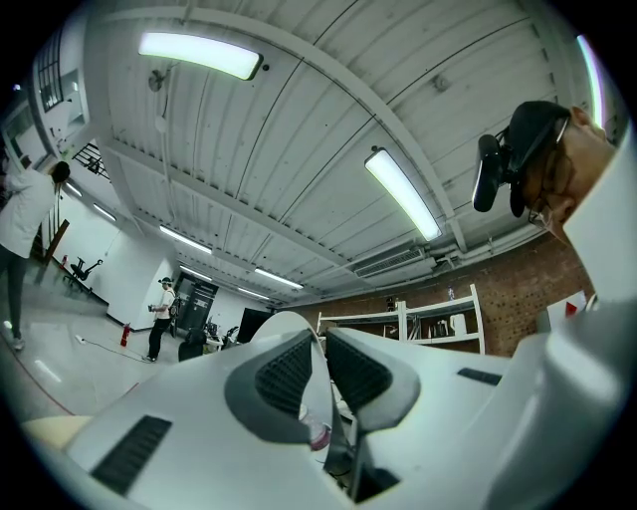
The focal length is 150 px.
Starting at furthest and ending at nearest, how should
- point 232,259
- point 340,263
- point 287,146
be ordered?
1. point 232,259
2. point 340,263
3. point 287,146

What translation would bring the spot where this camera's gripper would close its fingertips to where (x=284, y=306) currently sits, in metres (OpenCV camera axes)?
(-1.230, 1.784, 5.111)

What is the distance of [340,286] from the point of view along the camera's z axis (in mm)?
4406

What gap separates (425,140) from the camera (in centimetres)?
103.1

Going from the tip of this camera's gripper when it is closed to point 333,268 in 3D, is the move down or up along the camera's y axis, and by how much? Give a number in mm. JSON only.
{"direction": "down", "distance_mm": 237}

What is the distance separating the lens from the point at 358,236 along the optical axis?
96.44 inches

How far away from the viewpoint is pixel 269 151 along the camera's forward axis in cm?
141.1

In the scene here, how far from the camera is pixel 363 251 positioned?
9.203 feet

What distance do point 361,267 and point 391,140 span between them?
2228mm

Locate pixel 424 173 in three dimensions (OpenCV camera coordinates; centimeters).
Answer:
(106.1, -81.6, 120.7)

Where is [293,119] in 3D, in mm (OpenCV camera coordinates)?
(-228, -1259, 1094)

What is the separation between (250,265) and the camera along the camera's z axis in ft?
13.20

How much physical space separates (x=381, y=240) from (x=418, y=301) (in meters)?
1.43

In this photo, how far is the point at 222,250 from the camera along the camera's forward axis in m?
3.65

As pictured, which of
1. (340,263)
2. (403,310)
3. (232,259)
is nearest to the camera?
(403,310)

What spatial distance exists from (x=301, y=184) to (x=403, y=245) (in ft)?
6.13

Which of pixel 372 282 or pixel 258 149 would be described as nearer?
pixel 258 149

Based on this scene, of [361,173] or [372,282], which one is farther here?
[372,282]

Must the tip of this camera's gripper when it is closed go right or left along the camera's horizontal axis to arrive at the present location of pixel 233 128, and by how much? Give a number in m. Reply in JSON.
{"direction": "left", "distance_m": 0.898}

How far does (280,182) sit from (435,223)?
1.89 meters

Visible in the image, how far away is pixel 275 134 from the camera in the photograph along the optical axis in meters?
1.24

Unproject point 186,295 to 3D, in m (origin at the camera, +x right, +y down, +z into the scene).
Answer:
(-4.585, 1.390, 4.186)

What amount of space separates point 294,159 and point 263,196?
29.94 inches

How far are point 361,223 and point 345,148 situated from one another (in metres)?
1.13

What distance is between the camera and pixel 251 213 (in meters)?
2.14

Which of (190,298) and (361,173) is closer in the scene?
(361,173)

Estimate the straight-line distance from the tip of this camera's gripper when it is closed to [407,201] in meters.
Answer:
1.52
